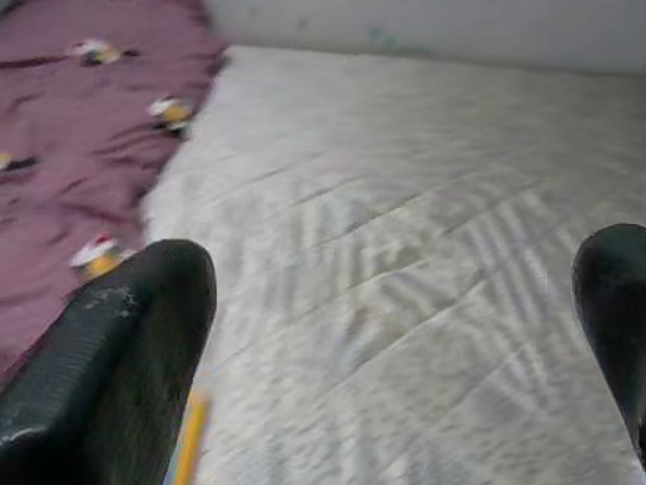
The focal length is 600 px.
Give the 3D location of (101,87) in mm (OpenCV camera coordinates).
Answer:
(-390, -272, 1077)

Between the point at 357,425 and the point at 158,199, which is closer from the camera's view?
the point at 357,425

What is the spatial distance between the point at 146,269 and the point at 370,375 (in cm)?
53.6

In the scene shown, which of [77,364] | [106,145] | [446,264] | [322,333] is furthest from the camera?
[106,145]

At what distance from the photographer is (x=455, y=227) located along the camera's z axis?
0.837 m

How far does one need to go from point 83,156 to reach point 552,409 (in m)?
0.700

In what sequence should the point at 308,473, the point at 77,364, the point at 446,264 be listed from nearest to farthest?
the point at 77,364
the point at 308,473
the point at 446,264

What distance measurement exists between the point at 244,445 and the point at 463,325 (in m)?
0.280

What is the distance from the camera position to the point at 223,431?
53.9 centimetres

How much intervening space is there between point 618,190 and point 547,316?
15.77 inches

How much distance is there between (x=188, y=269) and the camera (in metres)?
0.094

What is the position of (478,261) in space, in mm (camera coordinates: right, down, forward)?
(203, 26, 772)

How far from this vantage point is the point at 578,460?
0.524 metres

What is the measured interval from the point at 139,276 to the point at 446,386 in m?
0.548

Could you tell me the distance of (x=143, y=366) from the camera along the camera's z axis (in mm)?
75

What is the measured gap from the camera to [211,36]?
130.5cm

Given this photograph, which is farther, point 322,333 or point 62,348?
point 322,333

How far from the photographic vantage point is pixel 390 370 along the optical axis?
1.985 ft

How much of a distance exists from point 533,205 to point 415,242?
232 mm

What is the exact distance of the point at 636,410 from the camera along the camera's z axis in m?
0.082

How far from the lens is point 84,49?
1.201 metres

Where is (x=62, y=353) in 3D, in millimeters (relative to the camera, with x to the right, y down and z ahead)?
(-28, 12, 67)
